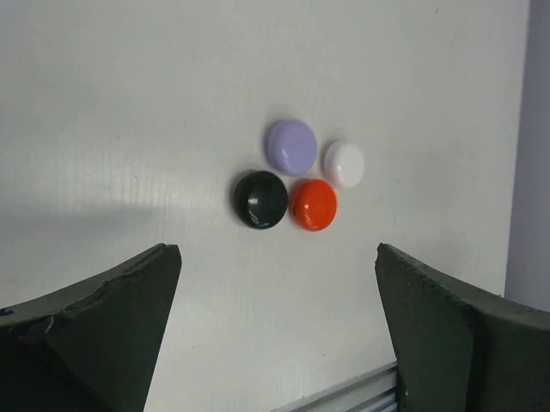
Which one's nearer, point <522, 99> or point <464, 270>? -> Point <464, 270>
Point <107, 236> — depth? Answer in centimeters. -> 22.0 cm
What's the as-the-crow-flies distance from point <464, 270> to point <376, 159>? Answer in centimeters. -> 29.8 cm
Which is at a greater distance from the camera, point <186, 387> or point <56, 36>? -> Point <186, 387>
how far away is point <107, 368> from the camera in this shot
Answer in centimeters. -> 8.9 cm
Would you say point <376, 159> sits under 17 cm away from the camera? (yes/no) -> No
